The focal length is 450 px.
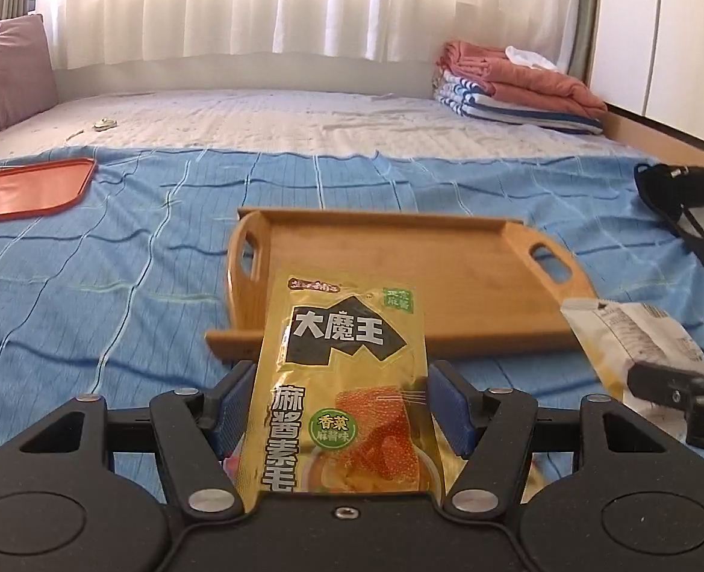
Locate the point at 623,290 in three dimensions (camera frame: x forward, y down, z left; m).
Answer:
(0.465, 0.009, -0.320)

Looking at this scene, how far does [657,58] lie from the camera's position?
1076mm

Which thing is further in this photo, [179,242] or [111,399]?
[179,242]

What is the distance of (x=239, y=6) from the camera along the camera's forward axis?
1.36m

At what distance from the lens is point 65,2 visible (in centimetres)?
118.6

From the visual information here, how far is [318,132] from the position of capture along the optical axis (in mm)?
1013

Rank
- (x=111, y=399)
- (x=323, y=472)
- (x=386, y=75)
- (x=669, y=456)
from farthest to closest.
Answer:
(x=386, y=75), (x=111, y=399), (x=323, y=472), (x=669, y=456)

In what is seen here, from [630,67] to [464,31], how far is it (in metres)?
0.68

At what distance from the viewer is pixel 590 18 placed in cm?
142.6

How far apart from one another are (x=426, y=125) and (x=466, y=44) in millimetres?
632

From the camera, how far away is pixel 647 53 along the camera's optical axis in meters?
1.11

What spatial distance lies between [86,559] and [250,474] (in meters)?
0.07

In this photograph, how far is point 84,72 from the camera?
4.447ft

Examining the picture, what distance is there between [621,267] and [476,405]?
1.774 ft

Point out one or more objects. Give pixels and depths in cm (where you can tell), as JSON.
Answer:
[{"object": "yellow snack packet", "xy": [343, 382], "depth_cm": 14.0}, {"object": "orange-red tray", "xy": [0, 192], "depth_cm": 57.9}, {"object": "wooden tray", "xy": [409, 274]}]

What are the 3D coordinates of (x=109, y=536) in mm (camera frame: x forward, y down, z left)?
(48, 35, 33)

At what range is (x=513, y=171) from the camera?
2.588ft

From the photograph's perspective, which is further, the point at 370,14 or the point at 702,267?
the point at 370,14
